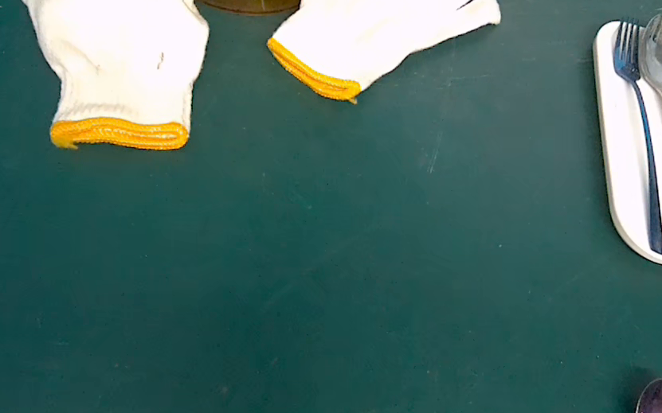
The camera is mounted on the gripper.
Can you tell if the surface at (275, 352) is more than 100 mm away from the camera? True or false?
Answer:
true
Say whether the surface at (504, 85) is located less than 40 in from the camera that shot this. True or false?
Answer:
true
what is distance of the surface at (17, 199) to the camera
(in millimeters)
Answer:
311
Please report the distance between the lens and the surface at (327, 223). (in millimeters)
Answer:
326
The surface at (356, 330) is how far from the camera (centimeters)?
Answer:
30.2
